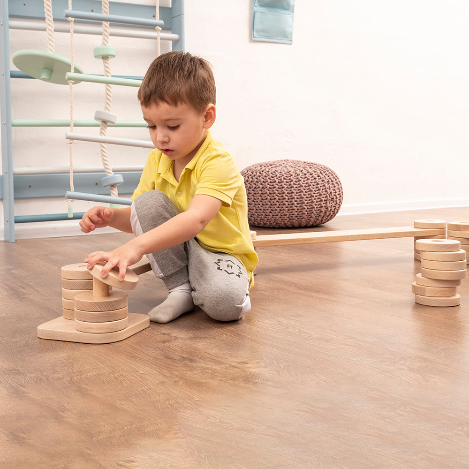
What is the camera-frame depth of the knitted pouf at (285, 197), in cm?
343.6
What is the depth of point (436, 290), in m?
2.163
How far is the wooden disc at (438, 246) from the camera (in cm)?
214.6
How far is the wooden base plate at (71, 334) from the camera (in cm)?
195.9
